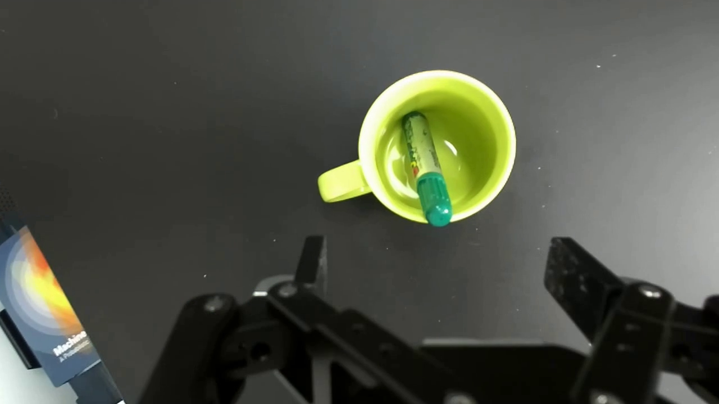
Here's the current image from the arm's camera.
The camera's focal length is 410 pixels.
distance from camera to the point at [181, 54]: 35.5 centimeters
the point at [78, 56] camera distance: 37.0 centimeters
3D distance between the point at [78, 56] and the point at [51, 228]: 15.8 centimeters
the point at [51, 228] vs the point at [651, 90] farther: the point at [51, 228]
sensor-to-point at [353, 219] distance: 33.5 centimeters
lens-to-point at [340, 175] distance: 25.5 centimeters
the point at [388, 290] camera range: 33.3 centimeters
